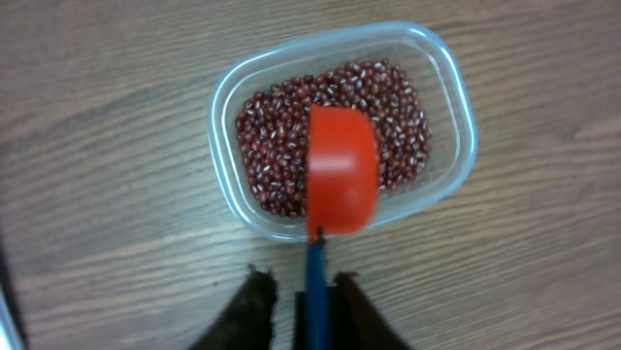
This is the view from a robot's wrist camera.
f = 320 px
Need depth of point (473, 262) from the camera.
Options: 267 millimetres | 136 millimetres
267 millimetres
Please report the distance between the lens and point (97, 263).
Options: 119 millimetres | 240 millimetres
240 millimetres
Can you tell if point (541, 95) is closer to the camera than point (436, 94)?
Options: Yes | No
No
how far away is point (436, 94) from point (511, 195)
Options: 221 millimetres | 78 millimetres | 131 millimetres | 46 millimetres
131 millimetres
